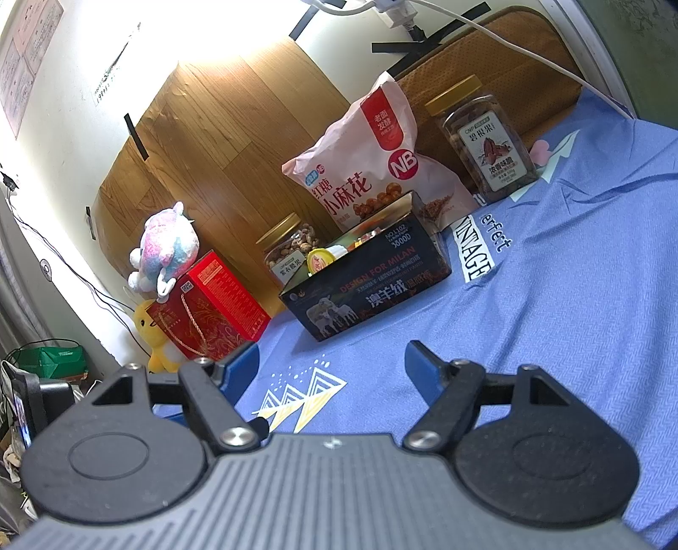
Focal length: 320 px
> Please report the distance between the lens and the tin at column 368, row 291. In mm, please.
365 mm.
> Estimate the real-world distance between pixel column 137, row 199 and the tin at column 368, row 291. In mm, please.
614 mm.
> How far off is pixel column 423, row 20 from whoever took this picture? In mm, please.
366 mm.
